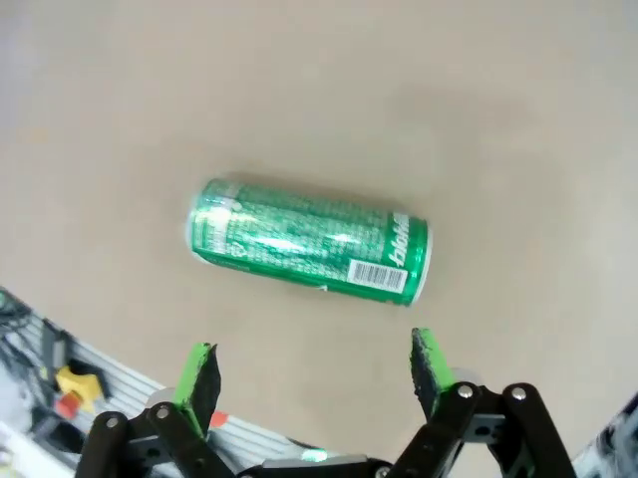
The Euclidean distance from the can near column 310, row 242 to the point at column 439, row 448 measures 12.6 centimeters.
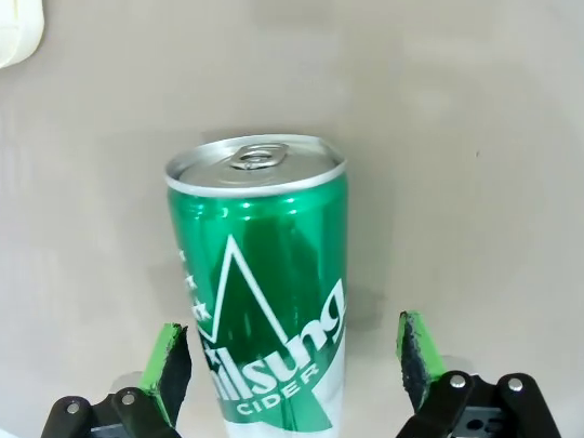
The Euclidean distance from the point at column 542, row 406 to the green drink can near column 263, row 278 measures 8.3 centimeters.
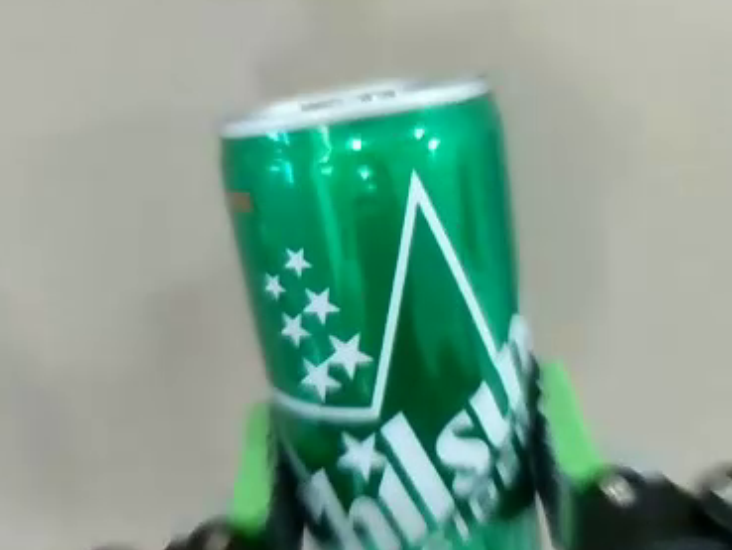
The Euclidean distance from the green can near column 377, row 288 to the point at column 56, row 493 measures 20.6 centimeters.
